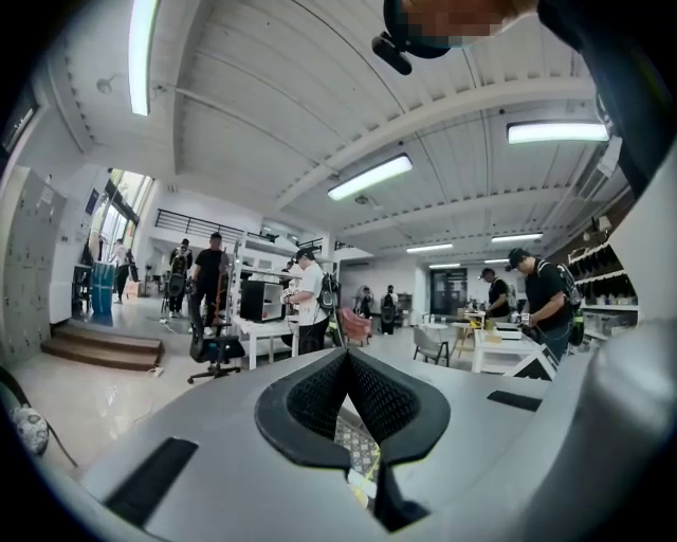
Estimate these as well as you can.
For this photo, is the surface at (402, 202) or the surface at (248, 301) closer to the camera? surface at (248, 301)
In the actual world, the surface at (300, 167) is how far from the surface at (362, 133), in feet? 3.2
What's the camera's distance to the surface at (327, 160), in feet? 5.9
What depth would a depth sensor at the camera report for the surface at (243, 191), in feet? 8.0
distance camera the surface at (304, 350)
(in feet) 5.1
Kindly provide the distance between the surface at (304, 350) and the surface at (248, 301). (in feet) 2.8
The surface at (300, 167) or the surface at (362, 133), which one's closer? surface at (362, 133)
